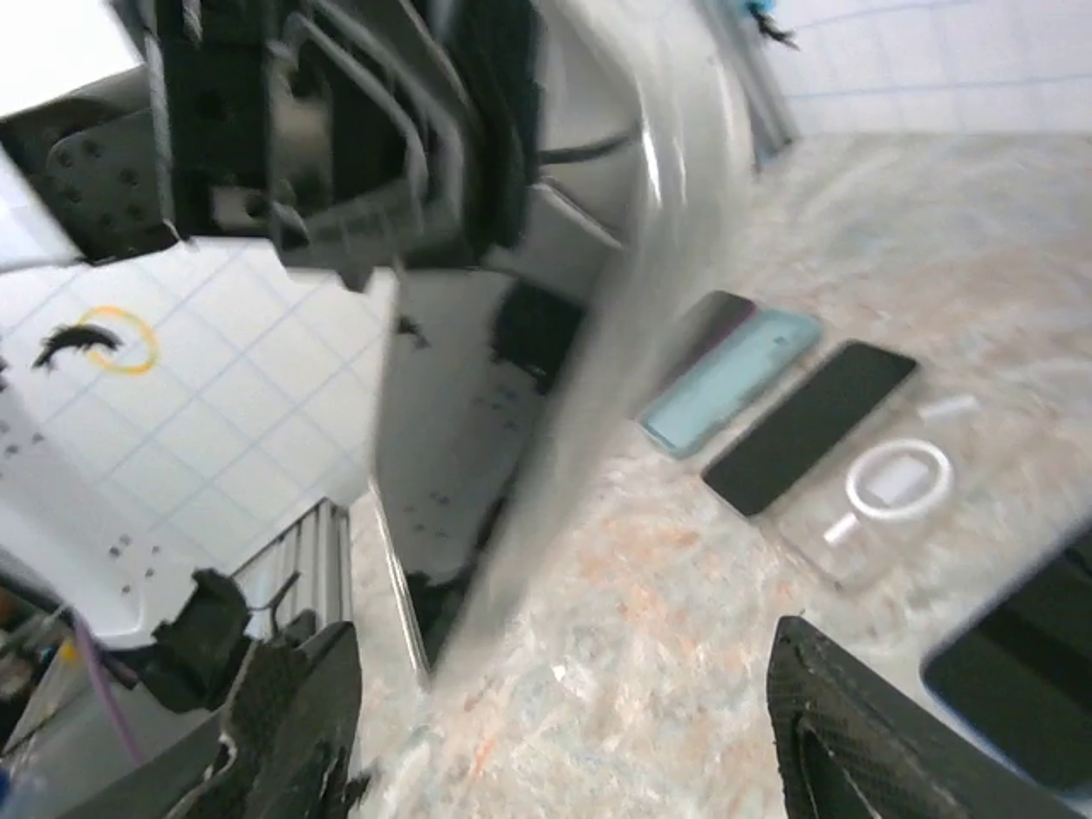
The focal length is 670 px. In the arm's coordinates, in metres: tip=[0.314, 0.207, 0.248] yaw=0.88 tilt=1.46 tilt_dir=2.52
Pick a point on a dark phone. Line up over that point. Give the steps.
Dark phone: at (1014, 674)
Going straight down, the gripper lands: below the image
Error right in the image ≈ 0.062 m
Error up in the image ≈ 0.107 m
Image right, in the arm's axes = (cos(yaw), sin(yaw)) = (cos(0.88), sin(0.88)) = (0.637, 0.771)
Image up, in the arm's axes = (-sin(yaw), cos(yaw)) = (-0.771, 0.637)
Move = error right × image right + error up × image up = 0.062 × (0.637, 0.771) + 0.107 × (-0.771, 0.637) = (-0.043, 0.116) m
Goal = tip + move = (0.314, 0.207) + (-0.043, 0.116) = (0.271, 0.323) m
Length of the move = √((-0.043)² + 0.116²) = 0.124 m
Lined up to begin with (within 0.02 m)? 0.124 ≥ 0.02, so no
